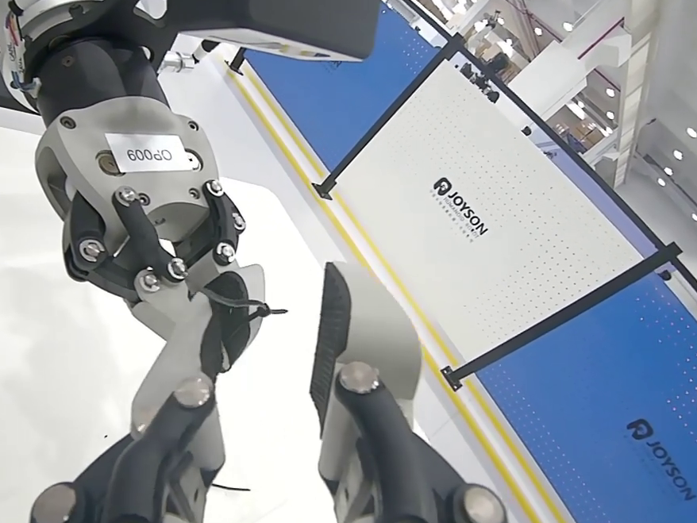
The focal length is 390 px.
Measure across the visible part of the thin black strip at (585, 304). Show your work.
Actual size ≈ 99.3 cm
Edge pixels: (447, 381), (680, 252)
Apparent size = √((680 - 447)² + (381 - 252)²) = 266 px
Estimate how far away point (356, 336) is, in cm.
9.1
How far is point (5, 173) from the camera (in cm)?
37.9
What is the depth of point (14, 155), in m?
0.399
